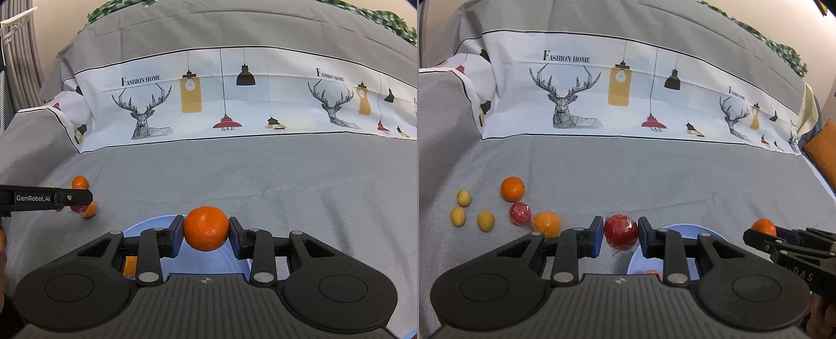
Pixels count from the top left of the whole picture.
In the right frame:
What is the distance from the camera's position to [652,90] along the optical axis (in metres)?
0.547

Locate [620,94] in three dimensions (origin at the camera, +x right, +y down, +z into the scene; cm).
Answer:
(-0.6, -23.0, 52.7)

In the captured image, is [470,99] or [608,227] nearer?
[608,227]

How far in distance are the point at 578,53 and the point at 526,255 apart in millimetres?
526

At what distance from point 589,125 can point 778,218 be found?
55.8 centimetres

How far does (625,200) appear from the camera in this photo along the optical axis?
0.331m

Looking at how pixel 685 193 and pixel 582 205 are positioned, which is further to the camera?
pixel 685 193

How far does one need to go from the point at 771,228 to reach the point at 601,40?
558 mm

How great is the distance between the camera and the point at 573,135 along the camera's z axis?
434 mm

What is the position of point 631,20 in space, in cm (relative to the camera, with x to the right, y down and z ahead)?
(2.6, -43.8, 42.3)

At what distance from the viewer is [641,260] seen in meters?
0.240

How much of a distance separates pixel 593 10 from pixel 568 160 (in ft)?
1.385

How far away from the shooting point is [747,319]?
0.112 ft

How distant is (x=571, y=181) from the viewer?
0.334 meters

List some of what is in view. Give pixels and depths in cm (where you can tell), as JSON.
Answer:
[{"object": "light blue plate", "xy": [690, 230], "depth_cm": 28.8}, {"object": "orange cushion", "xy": [824, 153]}, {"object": "red wrapped fruit", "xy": [621, 232], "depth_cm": 13.7}]

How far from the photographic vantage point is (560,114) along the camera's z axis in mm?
475

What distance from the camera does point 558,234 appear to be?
24.5cm

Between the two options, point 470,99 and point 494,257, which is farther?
point 470,99
